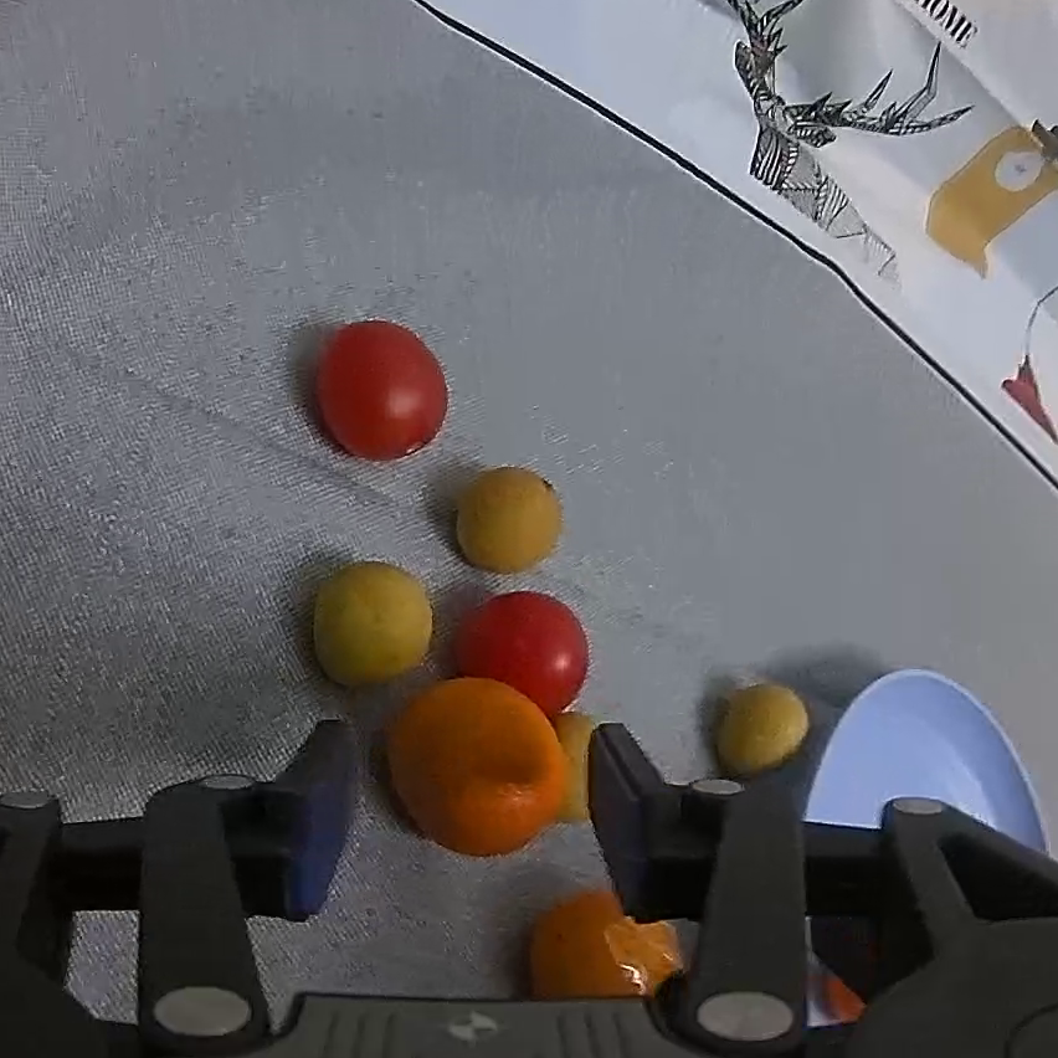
The small yellow fruit located at (369, 617) has a width of 2.5 centimeters.
In terms of distance to the camera, between the orange located at (473, 756) and the red tomato located at (383, 393) the larger belongs to the red tomato.
To fit around the red tomato located at (383, 393), the fingers should spread 3.2 centimeters.
